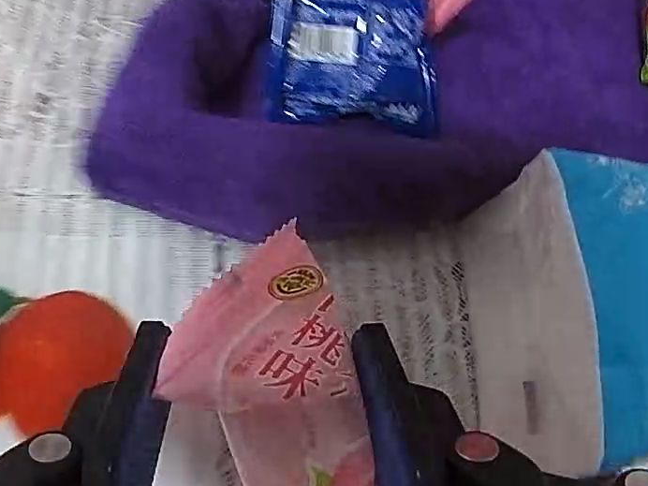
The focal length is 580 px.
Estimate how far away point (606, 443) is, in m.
0.10
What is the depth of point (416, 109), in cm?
19.7
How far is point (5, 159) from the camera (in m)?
0.17
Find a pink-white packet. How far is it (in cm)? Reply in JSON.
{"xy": [257, 351], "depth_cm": 10.4}
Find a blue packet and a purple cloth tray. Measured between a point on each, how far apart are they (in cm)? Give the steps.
Blue packet: pixel (346, 51), depth ≈ 18.8 cm
Purple cloth tray: pixel (538, 67), depth ≈ 23.7 cm
Gap across the image ≈ 9.9 cm
Depth gap = 23.7 − 18.8 = 4.9 cm
Total distance = √(gap across the image² + depth gap²) = √(9.9² + 4.9²) = 11.0 cm
